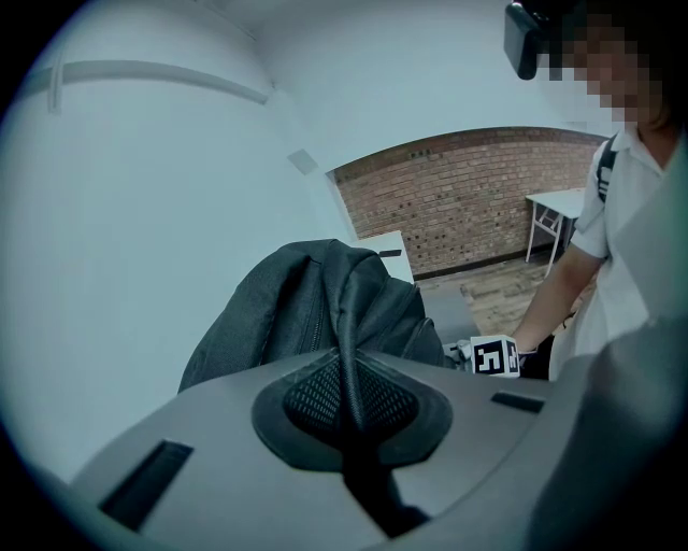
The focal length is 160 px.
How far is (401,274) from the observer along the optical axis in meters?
0.881

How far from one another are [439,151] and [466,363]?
158.3 cm

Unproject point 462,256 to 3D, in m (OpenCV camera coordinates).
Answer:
(1.302, -0.141, 1.550)

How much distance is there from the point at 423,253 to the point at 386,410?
1.783 m

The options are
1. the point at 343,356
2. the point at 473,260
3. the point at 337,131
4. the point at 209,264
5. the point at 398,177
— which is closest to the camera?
the point at 343,356

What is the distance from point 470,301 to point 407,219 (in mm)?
1010

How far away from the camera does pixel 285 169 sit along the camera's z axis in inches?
39.30

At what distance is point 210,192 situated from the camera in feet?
1.598

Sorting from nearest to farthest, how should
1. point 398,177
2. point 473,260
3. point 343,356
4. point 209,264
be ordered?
point 343,356 < point 209,264 < point 398,177 < point 473,260

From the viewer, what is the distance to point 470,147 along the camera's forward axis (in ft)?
3.262

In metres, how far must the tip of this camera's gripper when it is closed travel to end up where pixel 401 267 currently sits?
0.896

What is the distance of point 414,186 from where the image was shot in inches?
51.57

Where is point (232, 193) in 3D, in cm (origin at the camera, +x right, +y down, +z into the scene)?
(-48.2, -33.2, 58.9)

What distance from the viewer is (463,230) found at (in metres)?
1.410

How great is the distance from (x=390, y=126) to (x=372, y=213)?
77.7 centimetres

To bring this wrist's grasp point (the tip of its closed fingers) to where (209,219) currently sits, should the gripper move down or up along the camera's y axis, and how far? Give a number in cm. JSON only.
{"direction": "up", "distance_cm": 23.7}

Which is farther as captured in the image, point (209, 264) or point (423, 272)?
point (423, 272)

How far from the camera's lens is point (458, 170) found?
113.8 cm

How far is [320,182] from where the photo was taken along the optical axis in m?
1.263

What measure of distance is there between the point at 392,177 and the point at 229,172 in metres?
1.258

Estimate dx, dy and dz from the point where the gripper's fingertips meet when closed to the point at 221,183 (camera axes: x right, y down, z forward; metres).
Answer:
(-0.516, -0.413, 0.429)

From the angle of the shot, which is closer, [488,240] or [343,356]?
[343,356]

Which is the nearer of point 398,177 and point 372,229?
point 398,177

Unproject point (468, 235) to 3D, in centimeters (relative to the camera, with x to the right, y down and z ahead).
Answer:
(127.9, -35.4, 142.1)

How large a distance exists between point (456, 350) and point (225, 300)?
0.681 m

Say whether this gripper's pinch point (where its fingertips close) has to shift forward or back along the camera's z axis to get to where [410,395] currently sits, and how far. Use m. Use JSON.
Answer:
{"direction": "back", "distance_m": 0.052}

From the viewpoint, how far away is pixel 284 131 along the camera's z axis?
102.6cm
